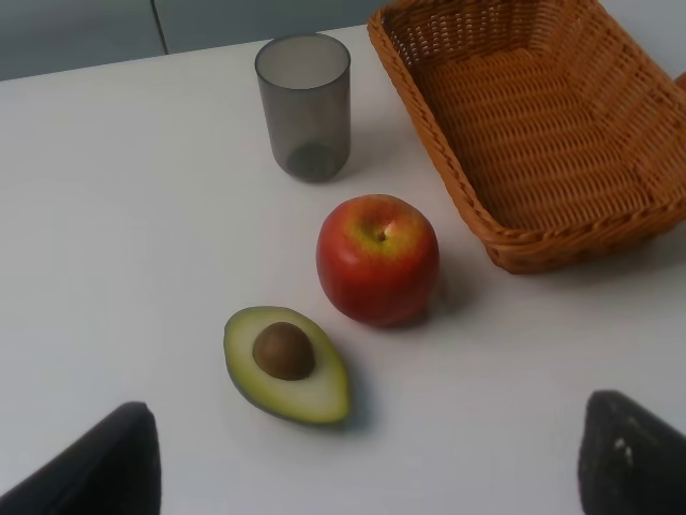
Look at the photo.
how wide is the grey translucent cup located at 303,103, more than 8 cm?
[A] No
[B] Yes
A

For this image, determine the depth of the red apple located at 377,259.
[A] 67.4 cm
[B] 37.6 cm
B

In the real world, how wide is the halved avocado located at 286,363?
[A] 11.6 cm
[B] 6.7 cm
B

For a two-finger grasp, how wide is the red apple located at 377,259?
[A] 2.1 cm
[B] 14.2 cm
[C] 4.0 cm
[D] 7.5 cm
D

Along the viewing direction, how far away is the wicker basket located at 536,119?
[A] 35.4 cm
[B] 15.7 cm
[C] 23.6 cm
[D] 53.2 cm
D

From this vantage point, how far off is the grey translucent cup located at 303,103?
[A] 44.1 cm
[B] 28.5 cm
A

